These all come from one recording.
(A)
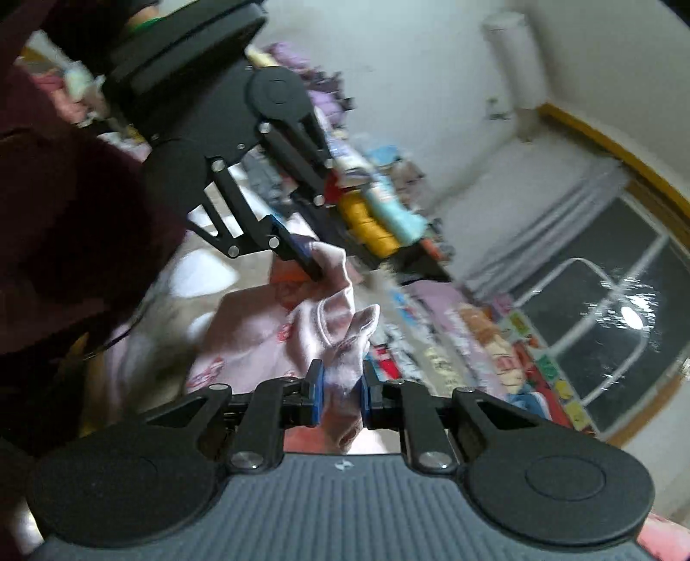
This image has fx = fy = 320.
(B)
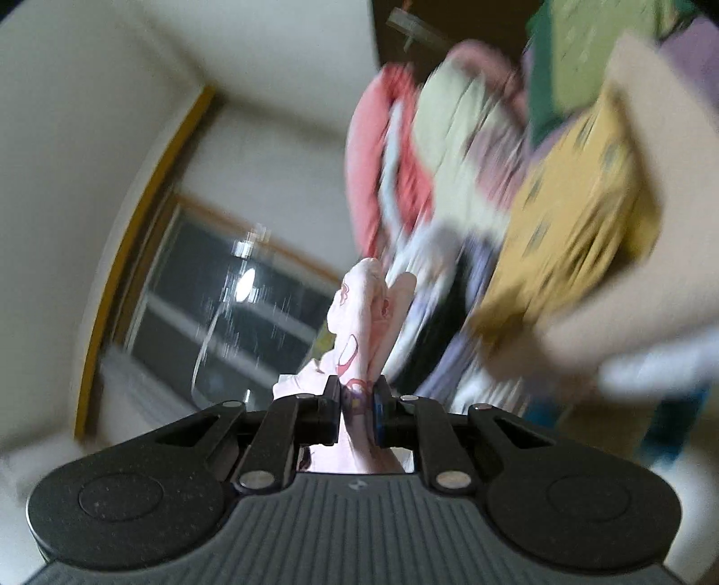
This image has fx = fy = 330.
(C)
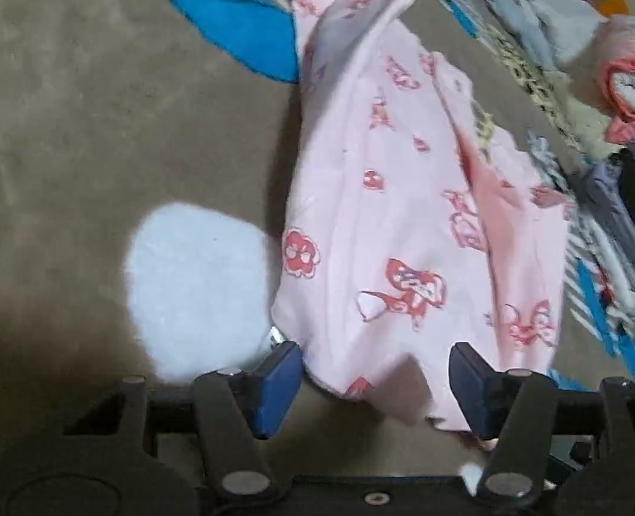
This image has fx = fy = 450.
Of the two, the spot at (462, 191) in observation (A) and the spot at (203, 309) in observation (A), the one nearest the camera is the spot at (203, 309) in observation (A).
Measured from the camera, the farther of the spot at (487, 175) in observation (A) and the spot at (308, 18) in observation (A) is the spot at (487, 175) in observation (A).
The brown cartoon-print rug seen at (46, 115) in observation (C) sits 143 millimetres from the camera.
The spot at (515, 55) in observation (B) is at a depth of 450 millimetres.
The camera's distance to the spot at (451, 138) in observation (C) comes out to 300 millimetres.
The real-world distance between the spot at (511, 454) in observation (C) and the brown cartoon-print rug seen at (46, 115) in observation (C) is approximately 181 millimetres.
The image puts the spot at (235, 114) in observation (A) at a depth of 171 millimetres.
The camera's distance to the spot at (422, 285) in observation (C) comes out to 198 millimetres.
